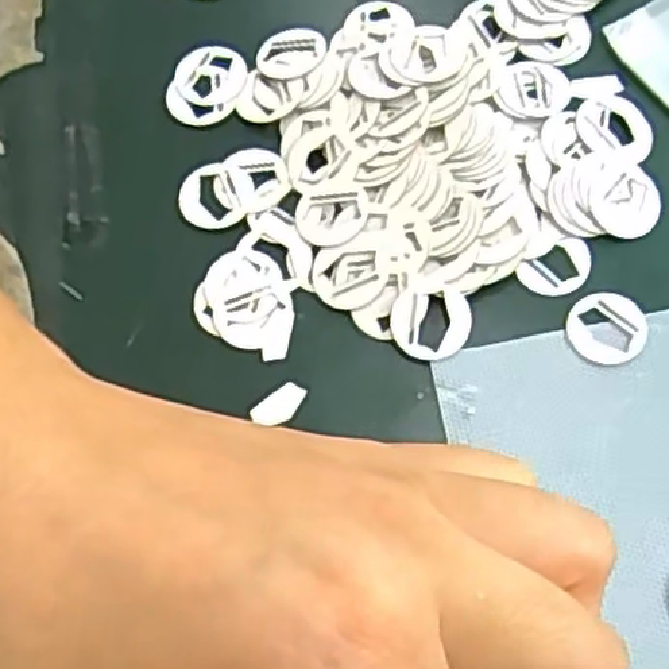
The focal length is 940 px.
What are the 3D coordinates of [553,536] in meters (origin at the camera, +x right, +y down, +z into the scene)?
(0.040, 0.036, 0.165)

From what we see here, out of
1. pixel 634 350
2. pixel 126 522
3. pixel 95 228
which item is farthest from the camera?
pixel 95 228

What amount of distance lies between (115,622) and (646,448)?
12.3 cm

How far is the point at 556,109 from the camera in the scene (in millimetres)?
238

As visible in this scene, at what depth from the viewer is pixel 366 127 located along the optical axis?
235 millimetres

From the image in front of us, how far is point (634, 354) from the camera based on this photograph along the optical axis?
21.3cm

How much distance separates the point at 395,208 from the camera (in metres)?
0.225

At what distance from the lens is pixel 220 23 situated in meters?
0.256

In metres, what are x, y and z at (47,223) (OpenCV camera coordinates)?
(-0.069, -0.026, 0.236)

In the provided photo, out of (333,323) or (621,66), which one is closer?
(333,323)

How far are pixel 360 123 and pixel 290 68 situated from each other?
25 millimetres

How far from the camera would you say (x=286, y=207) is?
0.768 ft

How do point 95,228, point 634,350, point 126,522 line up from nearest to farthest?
point 126,522 < point 634,350 < point 95,228

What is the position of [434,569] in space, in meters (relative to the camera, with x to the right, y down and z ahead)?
(0.016, 0.037, 0.147)

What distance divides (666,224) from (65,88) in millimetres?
154

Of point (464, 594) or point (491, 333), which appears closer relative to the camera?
point (464, 594)

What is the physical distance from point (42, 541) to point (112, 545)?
0.034 ft

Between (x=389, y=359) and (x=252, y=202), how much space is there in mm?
52

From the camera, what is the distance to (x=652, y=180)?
0.231 metres

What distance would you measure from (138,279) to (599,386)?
111mm

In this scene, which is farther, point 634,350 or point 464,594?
point 634,350

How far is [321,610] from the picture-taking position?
132mm

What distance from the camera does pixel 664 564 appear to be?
19.2cm
